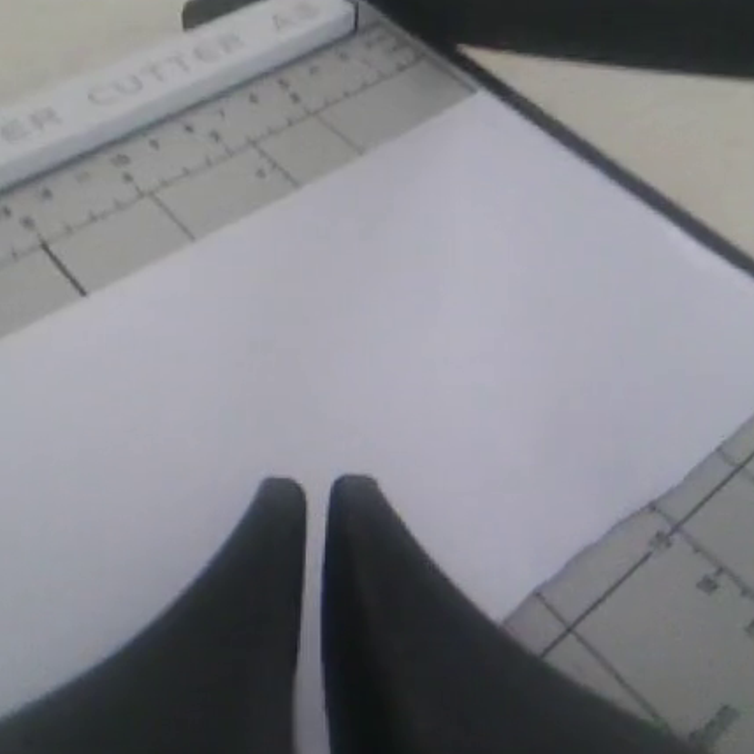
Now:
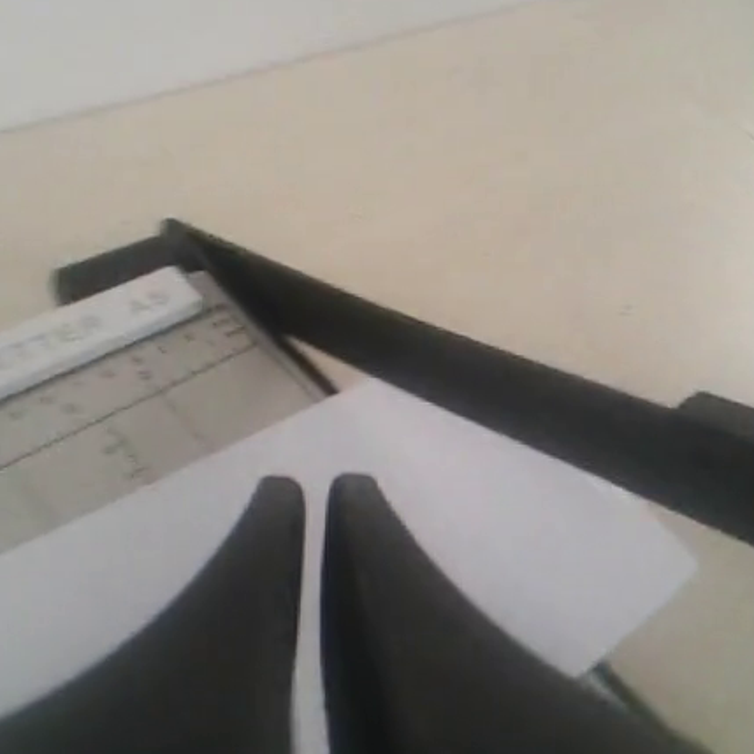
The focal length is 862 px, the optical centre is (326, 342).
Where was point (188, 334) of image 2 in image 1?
[343, 54]
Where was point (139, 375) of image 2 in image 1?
[289, 98]
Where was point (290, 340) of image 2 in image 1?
[460, 49]
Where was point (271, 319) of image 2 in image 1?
[440, 29]
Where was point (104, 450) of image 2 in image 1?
[257, 176]
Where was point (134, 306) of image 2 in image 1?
[276, 20]
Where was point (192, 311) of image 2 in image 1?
[345, 28]
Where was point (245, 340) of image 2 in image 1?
[409, 55]
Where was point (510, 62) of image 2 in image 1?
out of view
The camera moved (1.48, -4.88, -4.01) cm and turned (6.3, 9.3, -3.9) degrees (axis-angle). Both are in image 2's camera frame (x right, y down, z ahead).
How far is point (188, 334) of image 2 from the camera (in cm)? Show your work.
Match in image 1: (343, 54)
Lens distortion: small
Corrected for the turn = (343, 54) rotated by (-6.3, -9.3, 3.9) degrees = (220, 151)
Shift in y = 151 - 334 = -183 px
Pixels from centre = 151 - 342 = -191 px
Depth = (focal length * move down - pixels from centre * move ahead) / shift = (862 * (-4.88) - (-191) * (-4.01)) / (-183) = (-4206.56 - 765.91) / (-183) = -4972.47 / (-183) = 27.2 cm
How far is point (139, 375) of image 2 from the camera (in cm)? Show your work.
Match in image 1: (289, 98)
Lens distortion: small
Corrected for the turn = (289, 98) rotated by (-6.3, -9.3, 3.9) degrees = (163, 188)
Shift in y = 188 - 375 = -187 px
Pixels from centre = 188 - 342 = -154 px
Depth = (focal length * move down - pixels from centre * move ahead) / shift = (862 * (-4.88) - (-154) * (-4.01)) / (-187) = (-4206.56 - 617.54) / (-187) = -4824.1 / (-187) = 25.8 cm
